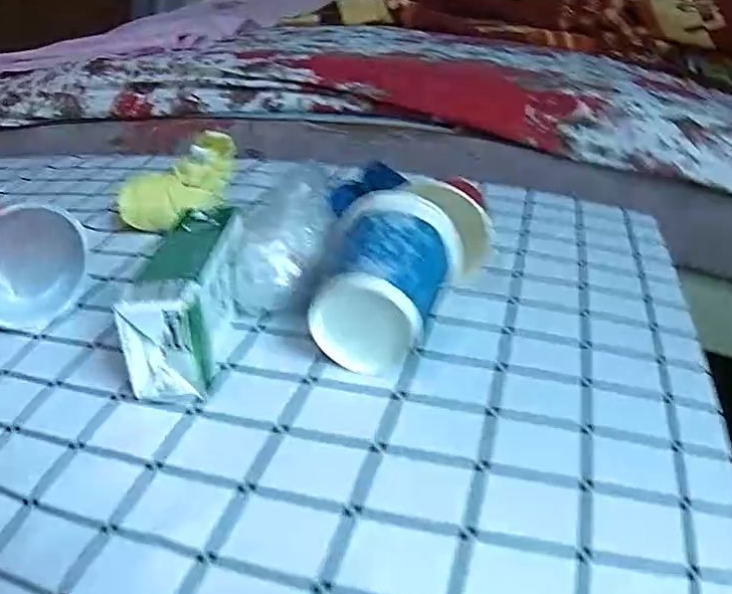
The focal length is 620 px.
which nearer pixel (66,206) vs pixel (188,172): Pixel (188,172)
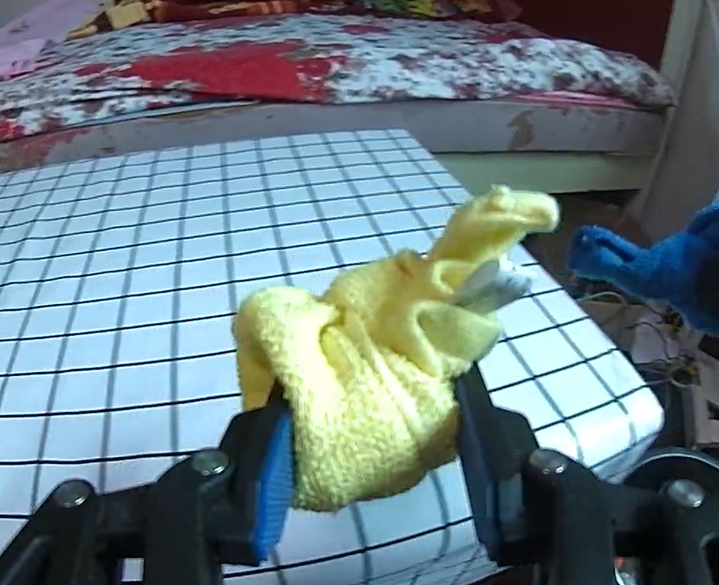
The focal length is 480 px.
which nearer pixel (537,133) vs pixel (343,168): Pixel (343,168)
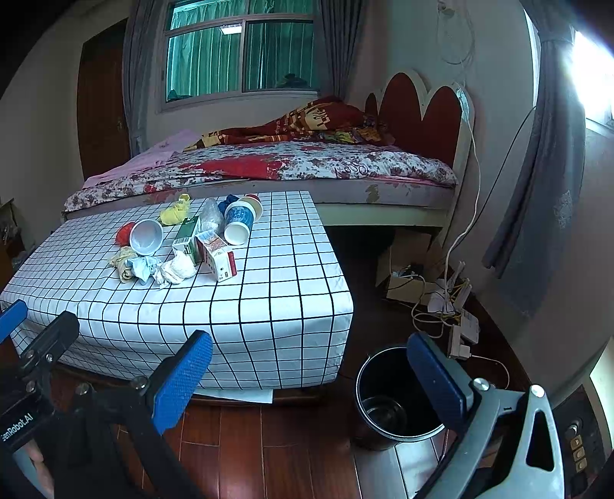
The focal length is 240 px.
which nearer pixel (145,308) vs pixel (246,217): Pixel (145,308)
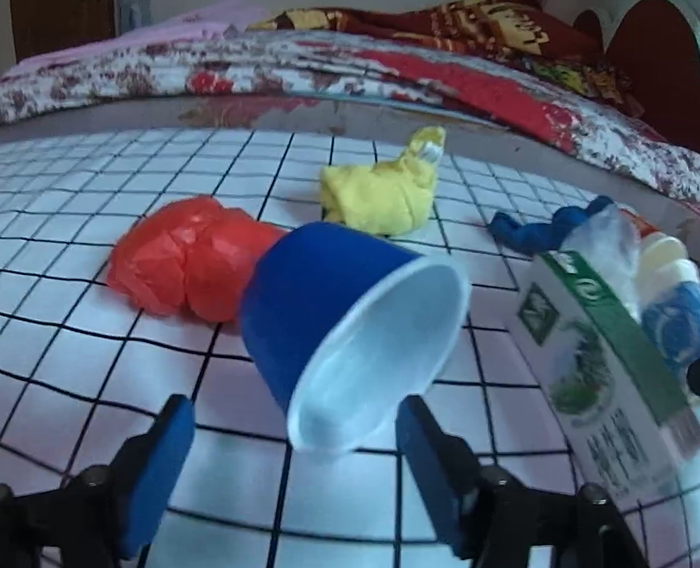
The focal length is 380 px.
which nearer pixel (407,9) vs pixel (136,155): Pixel (136,155)
